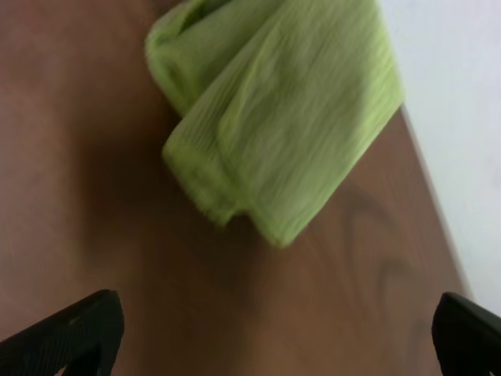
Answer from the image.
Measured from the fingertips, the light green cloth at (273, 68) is 10.6 cm away.
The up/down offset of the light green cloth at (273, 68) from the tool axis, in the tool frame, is 5.3 cm up.
